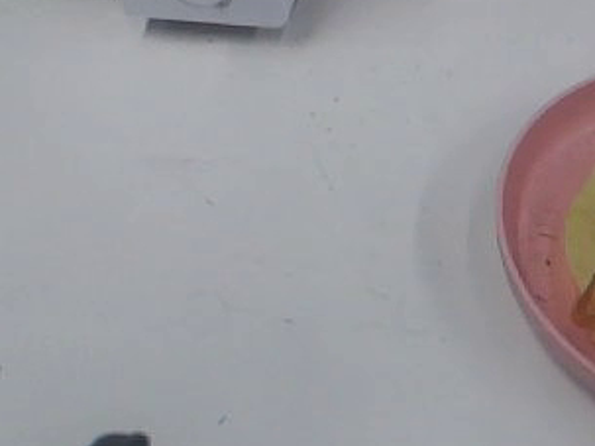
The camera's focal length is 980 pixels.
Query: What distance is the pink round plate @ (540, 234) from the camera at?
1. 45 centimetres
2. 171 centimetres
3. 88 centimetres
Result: 1.
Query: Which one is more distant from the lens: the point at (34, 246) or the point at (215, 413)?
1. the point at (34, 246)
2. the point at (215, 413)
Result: 1.
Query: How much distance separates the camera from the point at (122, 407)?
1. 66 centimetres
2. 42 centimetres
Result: 2.
